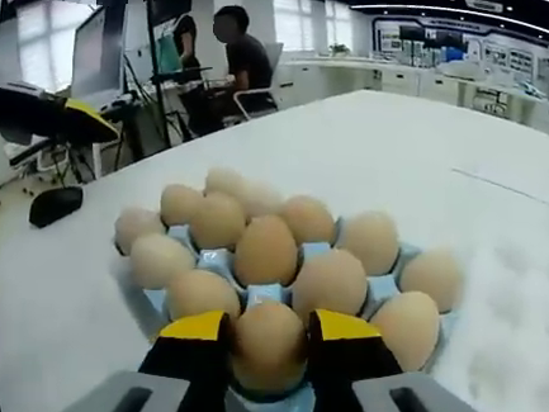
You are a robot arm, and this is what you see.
viewer distance to the spot at (236, 47)	1.54 meters
the spot at (145, 214) camera range	0.20 meters
nearest to cam (the spot at (61, 83)|the spot at (450, 56))	The spot at (450, 56)
distance from camera to the spot at (492, 218)	0.23 meters
the spot at (157, 197) distance from viewpoint	0.33 meters
line length the spot at (450, 56) to the spot at (236, 47)	2.64 meters
the spot at (292, 66) observed depth	3.00 meters
